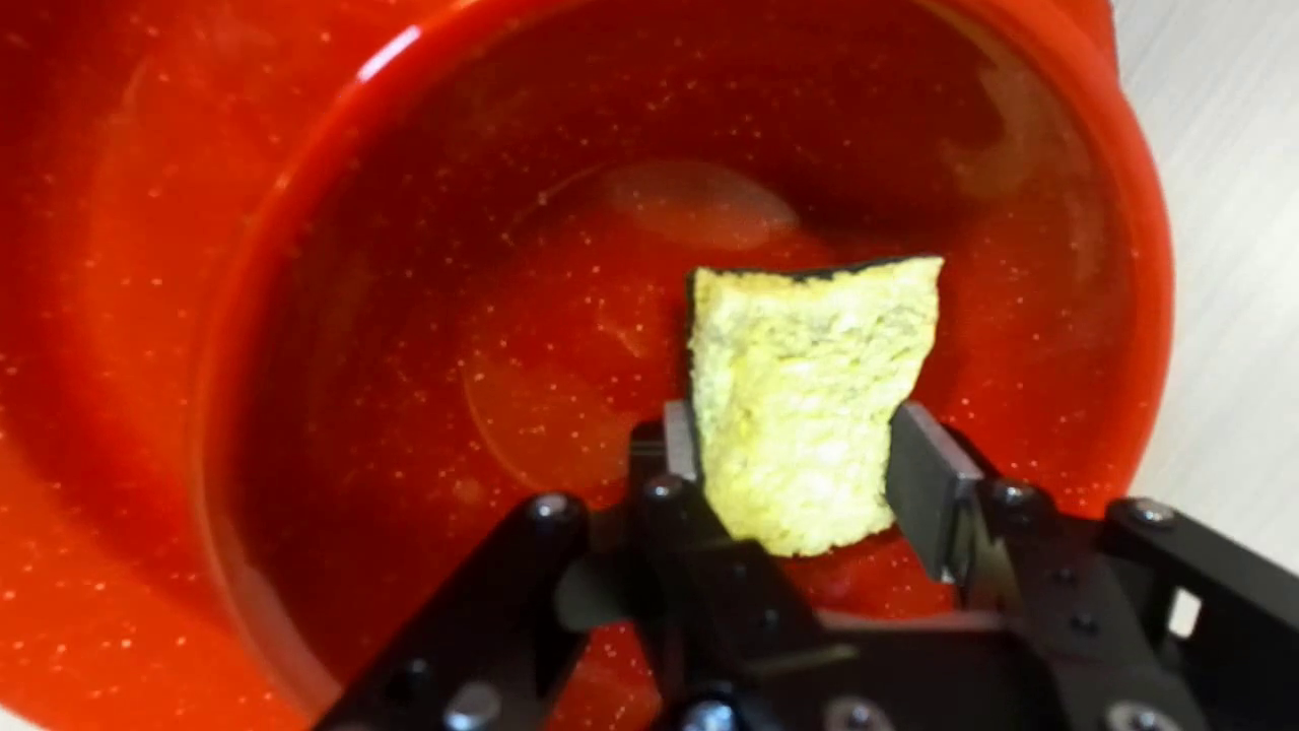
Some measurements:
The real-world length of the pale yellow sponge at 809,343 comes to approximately 0.062 metres.
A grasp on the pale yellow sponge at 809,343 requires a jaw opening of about 0.044 metres.
